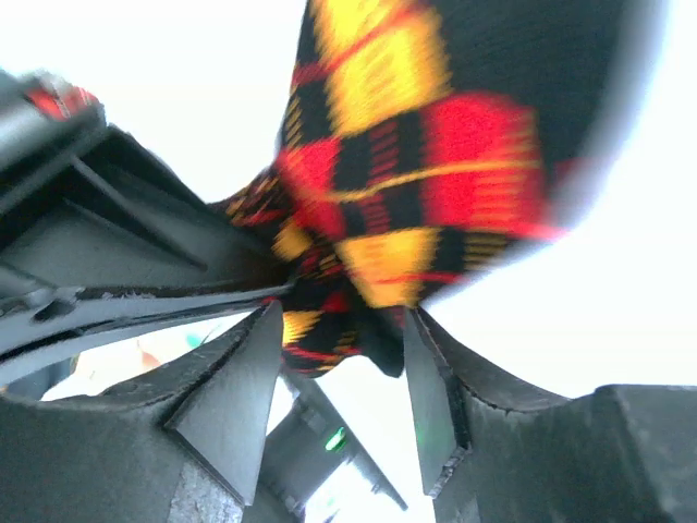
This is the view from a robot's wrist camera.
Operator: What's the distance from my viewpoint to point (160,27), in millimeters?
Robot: 174mm.
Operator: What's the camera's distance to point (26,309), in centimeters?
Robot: 9.9cm or so.
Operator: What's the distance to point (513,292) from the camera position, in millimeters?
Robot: Depth: 119mm.
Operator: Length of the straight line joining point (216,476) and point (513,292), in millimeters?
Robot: Close to 87mm.
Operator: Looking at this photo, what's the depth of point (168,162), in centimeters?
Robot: Close to 27.4cm.
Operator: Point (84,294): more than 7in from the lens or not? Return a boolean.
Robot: False
